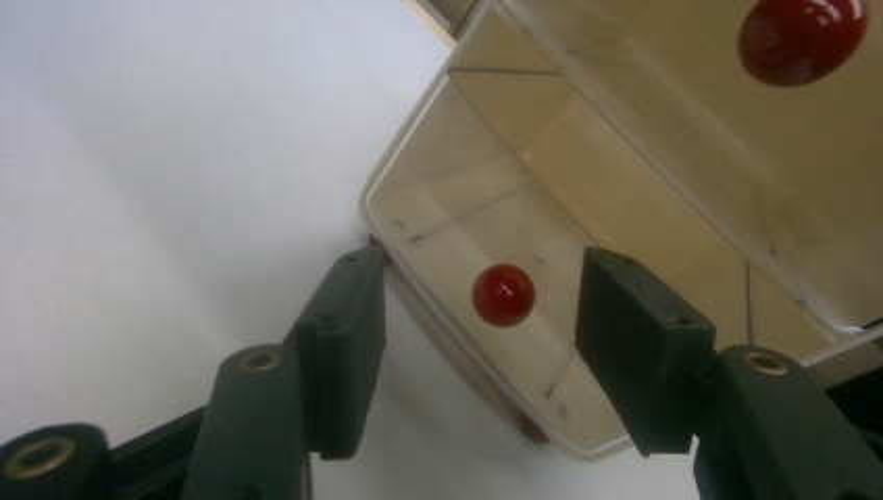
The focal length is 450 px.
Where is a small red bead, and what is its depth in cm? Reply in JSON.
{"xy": [505, 296], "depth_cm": 12.1}
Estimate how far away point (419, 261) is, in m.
0.171
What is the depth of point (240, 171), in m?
0.177
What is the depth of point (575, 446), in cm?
15.4
